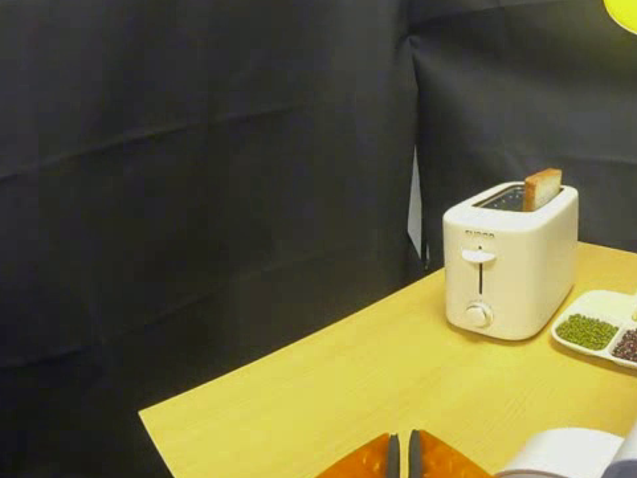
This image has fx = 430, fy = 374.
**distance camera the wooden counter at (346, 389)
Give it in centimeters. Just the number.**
42.9

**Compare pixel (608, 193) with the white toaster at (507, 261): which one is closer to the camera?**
white toaster at (507, 261)

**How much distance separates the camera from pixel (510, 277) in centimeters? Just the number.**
42.0

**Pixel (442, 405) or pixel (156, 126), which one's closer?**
pixel (442, 405)

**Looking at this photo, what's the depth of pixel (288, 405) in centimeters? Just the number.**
41.9

